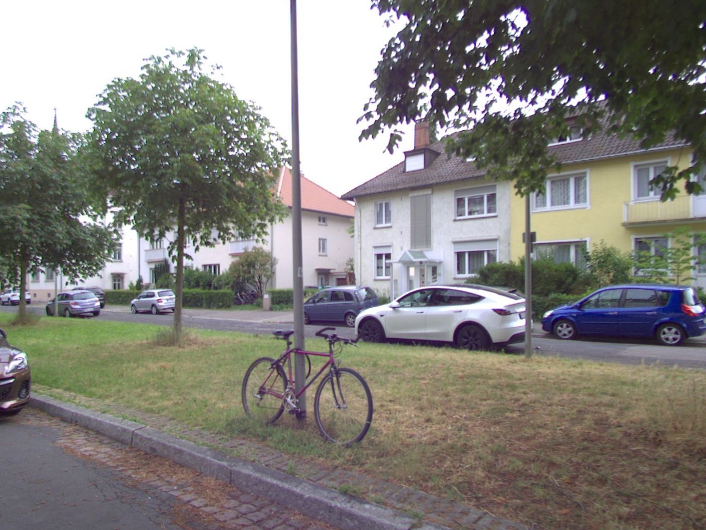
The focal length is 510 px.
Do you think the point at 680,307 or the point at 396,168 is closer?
the point at 680,307

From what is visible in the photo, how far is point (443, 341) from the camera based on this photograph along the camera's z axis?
1156 centimetres

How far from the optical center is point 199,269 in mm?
38084

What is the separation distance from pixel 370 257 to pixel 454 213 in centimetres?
569

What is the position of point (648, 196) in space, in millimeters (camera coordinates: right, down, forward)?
(11876, -2674, 22378)

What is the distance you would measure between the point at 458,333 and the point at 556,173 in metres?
14.9

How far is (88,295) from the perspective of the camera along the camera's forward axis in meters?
26.3

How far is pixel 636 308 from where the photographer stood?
15181 millimetres

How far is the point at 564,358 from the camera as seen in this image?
8714 millimetres

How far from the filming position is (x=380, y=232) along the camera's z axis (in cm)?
3038

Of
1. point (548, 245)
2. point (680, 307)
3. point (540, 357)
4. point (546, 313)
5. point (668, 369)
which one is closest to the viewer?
point (668, 369)

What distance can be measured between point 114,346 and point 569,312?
13.0 m

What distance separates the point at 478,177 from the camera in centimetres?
2691

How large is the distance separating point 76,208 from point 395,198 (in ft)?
55.7

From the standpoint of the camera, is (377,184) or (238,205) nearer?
(238,205)

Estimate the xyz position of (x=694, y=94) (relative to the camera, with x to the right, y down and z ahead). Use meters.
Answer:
(3.08, -1.50, 5.09)

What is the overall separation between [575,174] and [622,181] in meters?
2.03

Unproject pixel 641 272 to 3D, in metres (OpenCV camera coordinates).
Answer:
(9.90, 0.29, 18.97)

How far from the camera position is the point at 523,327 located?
40.5 ft

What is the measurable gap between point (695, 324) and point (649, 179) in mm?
10105

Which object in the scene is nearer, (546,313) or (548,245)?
(546,313)

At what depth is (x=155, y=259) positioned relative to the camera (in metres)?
45.0

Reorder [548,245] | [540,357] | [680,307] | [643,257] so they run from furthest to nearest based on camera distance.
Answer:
[548,245], [643,257], [680,307], [540,357]
